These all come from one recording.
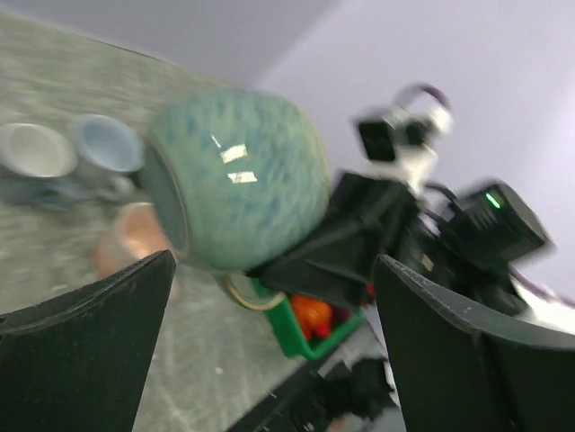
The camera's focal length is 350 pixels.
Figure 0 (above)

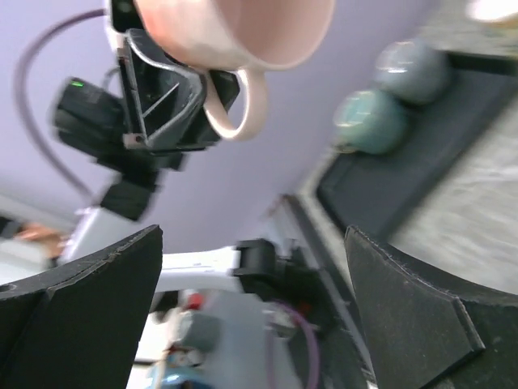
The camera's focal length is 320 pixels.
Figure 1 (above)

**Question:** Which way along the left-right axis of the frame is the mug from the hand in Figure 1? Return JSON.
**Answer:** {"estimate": "right"}

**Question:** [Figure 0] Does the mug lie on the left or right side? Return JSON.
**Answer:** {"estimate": "left"}

